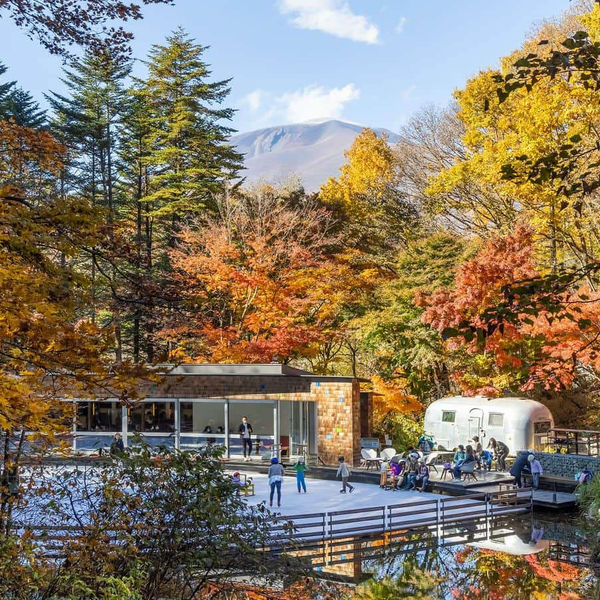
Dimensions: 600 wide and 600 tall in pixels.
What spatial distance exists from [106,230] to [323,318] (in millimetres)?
21785

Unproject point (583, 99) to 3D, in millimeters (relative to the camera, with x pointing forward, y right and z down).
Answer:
(19575, 7305, -5166)

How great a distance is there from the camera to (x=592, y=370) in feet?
82.6

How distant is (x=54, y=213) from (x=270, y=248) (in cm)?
2189

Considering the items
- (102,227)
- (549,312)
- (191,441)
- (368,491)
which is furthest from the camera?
(191,441)

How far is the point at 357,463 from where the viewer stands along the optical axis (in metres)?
23.6

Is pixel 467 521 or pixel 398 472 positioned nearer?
pixel 467 521

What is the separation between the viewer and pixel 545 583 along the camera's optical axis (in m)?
12.5

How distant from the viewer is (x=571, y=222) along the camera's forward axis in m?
23.7

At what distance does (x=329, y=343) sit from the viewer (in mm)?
31594

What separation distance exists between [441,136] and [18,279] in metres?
32.3

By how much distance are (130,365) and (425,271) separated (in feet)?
76.8

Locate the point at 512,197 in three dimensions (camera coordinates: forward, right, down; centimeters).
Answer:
(2801, 785, -377)

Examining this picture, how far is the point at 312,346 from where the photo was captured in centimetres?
2947

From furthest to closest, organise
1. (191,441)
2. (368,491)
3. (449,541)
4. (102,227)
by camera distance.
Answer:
(191,441)
(368,491)
(449,541)
(102,227)

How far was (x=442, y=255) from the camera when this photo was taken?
28.3 meters

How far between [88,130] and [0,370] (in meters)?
33.3

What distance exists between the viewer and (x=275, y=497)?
17.9m

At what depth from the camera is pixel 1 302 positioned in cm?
465

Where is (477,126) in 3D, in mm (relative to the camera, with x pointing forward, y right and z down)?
(29130, 6837, -6687)

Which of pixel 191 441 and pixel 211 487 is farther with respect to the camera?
pixel 191 441

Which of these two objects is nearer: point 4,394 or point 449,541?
point 4,394

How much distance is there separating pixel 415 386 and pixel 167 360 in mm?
24699
